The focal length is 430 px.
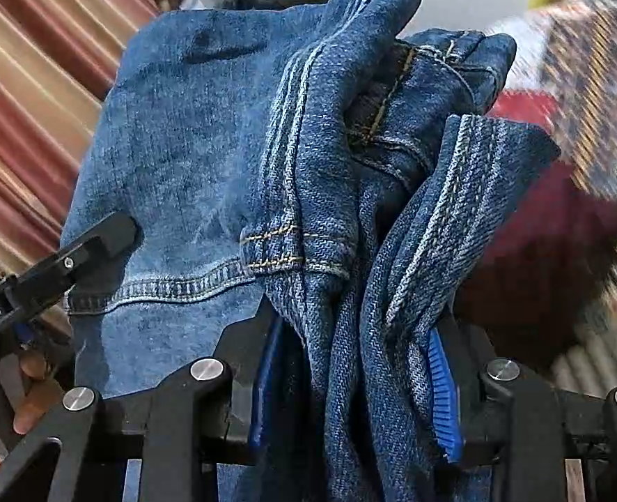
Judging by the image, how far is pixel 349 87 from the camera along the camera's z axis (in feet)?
0.335

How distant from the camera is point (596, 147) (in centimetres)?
42.7

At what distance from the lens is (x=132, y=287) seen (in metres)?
0.155

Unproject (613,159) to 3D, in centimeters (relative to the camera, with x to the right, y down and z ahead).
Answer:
(35.6, -9.5, 40.4)

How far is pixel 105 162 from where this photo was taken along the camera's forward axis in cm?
17.0

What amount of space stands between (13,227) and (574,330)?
5.755 feet

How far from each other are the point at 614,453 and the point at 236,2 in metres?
1.635

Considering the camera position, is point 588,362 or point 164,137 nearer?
point 164,137

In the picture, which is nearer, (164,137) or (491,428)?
(491,428)

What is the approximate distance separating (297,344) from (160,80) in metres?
0.133

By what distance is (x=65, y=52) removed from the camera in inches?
56.79

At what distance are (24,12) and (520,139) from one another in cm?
196.7

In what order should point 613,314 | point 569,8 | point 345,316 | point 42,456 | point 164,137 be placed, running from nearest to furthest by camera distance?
1. point 42,456
2. point 345,316
3. point 164,137
4. point 613,314
5. point 569,8

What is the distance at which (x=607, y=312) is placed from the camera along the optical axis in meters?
0.333

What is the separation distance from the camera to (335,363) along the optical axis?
0.084m

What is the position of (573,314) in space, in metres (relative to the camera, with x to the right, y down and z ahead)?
(0.253, 0.071, 0.359)

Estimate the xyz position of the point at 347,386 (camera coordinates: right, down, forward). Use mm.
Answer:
(7, 27, 82)

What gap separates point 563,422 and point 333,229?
0.199ft

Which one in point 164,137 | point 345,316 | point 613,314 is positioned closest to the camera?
point 345,316

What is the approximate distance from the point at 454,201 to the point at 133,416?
7.7 centimetres

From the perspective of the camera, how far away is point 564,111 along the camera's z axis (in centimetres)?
47.2

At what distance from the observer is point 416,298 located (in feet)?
0.285

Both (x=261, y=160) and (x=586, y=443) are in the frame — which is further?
(x=261, y=160)
